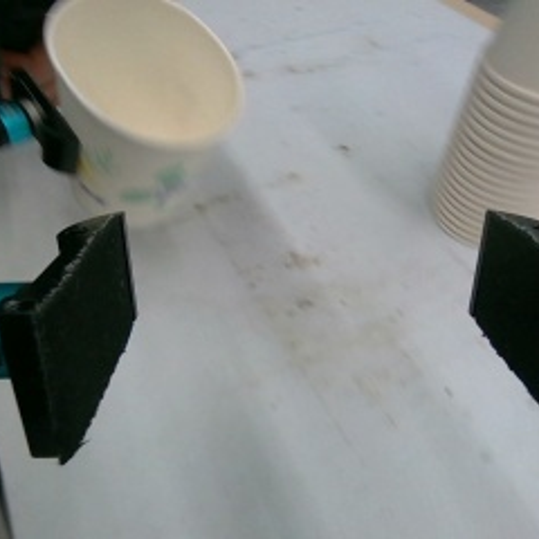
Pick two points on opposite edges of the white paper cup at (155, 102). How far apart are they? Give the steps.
Actual size ≈ 8.3 cm
Endpoints: (68, 120), (242, 85)
Size in the image = √((242 − 68)² + (120 − 85)²) = 177 px
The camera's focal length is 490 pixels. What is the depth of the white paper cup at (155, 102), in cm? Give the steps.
Depth = focal length × actual size / size in the image = 490 × 8.3 / 177 = 23.0 cm
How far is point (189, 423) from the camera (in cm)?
21.9
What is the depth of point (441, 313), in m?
0.261
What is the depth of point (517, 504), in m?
0.200
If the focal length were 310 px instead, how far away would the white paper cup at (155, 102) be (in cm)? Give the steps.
Depth = focal length × actual size / size in the image = 310 × 8.3 / 177 = 14.5 cm
